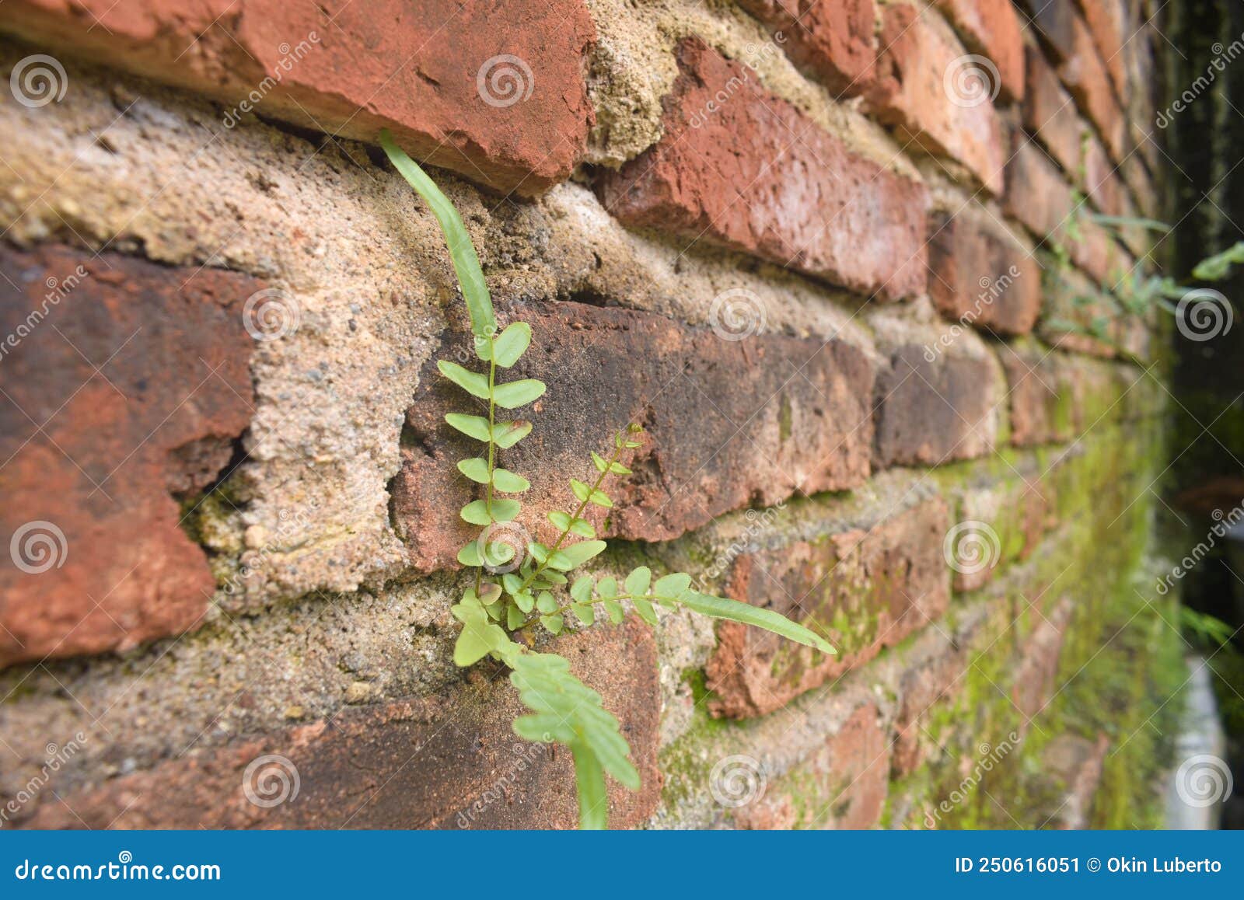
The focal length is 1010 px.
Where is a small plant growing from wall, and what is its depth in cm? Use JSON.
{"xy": [540, 564], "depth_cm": 25.0}
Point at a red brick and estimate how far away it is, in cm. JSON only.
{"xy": [401, 761], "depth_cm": 22.8}
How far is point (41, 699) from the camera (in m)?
0.179
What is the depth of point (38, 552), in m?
0.174
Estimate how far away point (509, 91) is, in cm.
24.2
